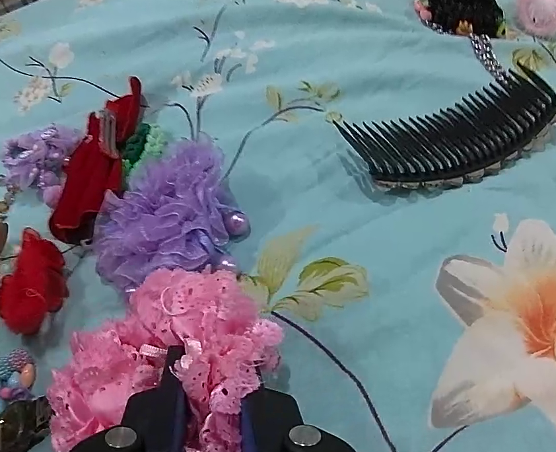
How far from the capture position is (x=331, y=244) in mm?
172

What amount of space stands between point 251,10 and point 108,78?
12.8cm

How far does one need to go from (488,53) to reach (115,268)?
0.854 ft

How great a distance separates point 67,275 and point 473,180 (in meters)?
0.220

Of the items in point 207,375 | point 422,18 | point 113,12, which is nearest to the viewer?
point 207,375

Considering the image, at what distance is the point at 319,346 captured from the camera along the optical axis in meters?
0.147

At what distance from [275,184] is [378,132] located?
2.29 inches

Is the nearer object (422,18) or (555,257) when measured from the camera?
(555,257)

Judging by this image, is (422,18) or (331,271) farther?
(422,18)

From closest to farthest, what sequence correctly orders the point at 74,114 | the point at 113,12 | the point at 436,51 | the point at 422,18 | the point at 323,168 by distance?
the point at 323,168 < the point at 436,51 < the point at 422,18 < the point at 74,114 < the point at 113,12

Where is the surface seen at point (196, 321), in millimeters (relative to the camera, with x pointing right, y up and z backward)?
(-23, -27, -113)

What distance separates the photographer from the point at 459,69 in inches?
8.80

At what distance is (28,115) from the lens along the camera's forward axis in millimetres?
299

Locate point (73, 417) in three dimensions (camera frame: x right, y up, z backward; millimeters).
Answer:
(-64, -62, -109)

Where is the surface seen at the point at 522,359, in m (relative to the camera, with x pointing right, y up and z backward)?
(0.091, -0.045, -0.123)

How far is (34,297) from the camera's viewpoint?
175 millimetres

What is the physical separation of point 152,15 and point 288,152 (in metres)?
0.215

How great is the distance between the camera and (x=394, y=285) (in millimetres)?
154

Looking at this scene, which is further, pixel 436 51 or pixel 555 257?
pixel 436 51

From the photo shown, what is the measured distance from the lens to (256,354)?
0.345 ft

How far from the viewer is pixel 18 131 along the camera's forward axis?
292mm

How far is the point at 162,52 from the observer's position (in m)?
0.292
